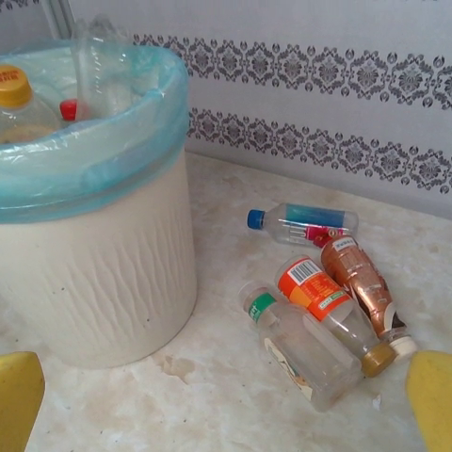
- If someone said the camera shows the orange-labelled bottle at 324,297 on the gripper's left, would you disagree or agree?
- disagree
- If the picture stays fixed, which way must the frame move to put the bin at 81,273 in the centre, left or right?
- left
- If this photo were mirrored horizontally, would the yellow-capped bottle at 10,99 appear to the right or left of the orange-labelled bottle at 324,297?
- right
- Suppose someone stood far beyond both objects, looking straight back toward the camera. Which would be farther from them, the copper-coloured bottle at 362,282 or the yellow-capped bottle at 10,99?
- the yellow-capped bottle
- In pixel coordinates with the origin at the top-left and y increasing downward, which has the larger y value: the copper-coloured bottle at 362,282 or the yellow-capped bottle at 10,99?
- the copper-coloured bottle
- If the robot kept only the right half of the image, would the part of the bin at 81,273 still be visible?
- no
